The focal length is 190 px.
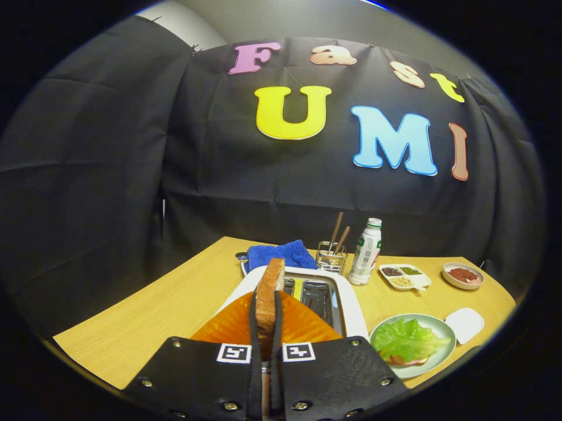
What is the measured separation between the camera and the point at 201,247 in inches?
32.01

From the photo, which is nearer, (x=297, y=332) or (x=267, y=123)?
(x=297, y=332)

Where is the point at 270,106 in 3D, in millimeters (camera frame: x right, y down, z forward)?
(-37, -503, 698)

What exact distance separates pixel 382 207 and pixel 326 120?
43.8 cm

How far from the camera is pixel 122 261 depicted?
597 millimetres

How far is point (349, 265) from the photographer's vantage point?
58.7 cm

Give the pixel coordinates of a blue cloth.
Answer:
(280, 254)

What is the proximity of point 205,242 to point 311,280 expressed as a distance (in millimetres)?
714

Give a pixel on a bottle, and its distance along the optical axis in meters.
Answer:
[366, 251], 0.439 meters

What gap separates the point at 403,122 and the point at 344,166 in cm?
36.7

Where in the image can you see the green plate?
(444,327)

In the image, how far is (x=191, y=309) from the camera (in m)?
0.30

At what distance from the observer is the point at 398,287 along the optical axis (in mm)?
418

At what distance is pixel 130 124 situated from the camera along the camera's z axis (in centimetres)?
55.5

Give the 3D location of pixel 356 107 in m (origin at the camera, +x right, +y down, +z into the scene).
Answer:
(0.314, -0.483, 0.636)

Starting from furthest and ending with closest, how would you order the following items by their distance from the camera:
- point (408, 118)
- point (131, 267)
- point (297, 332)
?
point (131, 267) > point (408, 118) > point (297, 332)

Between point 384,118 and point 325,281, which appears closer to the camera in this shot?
point 325,281

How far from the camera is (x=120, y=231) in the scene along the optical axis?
60.0cm

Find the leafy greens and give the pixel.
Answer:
(403, 339)

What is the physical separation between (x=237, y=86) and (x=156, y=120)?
437mm

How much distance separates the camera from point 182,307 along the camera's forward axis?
30.3 centimetres

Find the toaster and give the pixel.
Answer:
(338, 295)
